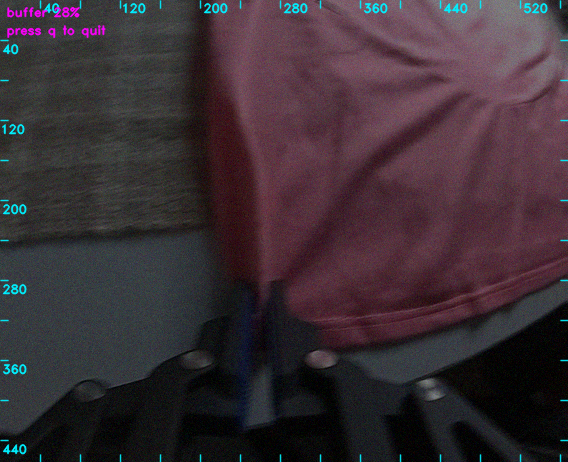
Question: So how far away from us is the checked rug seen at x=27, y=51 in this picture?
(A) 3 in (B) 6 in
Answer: (B)

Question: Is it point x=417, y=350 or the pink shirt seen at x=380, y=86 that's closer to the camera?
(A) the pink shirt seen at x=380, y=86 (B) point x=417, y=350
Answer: (B)

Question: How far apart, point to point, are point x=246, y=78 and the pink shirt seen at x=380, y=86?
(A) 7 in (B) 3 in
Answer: (B)

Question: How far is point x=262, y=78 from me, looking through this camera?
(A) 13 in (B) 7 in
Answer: (B)

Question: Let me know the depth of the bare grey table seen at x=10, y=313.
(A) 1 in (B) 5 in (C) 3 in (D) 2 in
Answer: (B)

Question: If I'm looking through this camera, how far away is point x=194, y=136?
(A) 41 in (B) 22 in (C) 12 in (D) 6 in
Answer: (D)

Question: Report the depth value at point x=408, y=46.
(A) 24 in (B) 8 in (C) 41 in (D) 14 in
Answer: (B)

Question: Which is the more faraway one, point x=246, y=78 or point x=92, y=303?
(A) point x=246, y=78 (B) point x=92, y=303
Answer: (A)

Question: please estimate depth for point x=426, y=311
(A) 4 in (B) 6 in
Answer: (B)

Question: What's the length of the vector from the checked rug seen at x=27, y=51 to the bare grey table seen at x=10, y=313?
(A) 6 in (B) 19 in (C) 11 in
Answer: (A)

